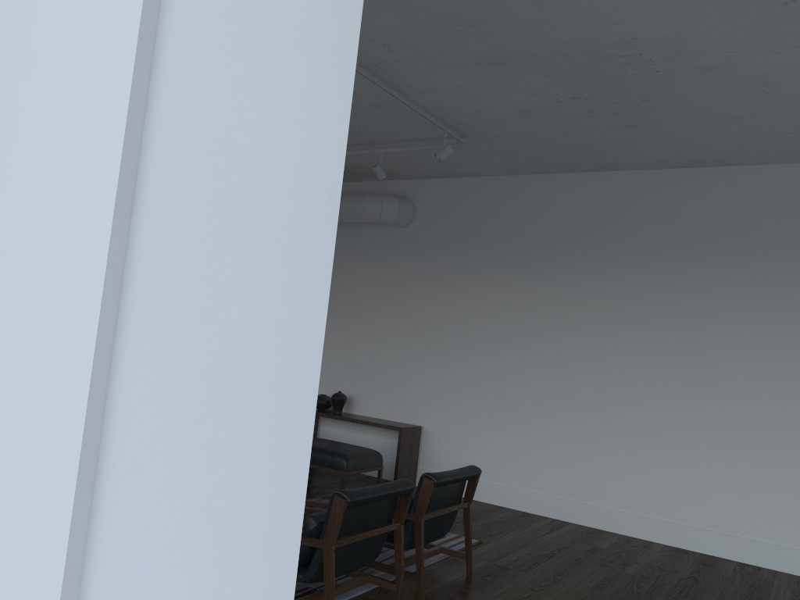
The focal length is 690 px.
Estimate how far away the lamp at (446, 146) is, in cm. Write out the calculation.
Opposite edges: (448, 132), (435, 159)
Physical size ≈ 23.4 cm
Apparent size = √((448 - 435)² + (159 - 132)²) = 30 px
Depth = focal length × physical size / apparent size = 690 × 23.4 / 30 = 538.2 cm
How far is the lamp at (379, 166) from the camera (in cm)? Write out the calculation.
Opposite edges: (379, 153), (383, 179)
Physical size ≈ 24.4 cm
Apparent size = √((383 - 379)² + (179 - 153)²) = 26 px
Depth = focal length × physical size / apparent size = 690 × 24.4 / 26 = 647.5 cm
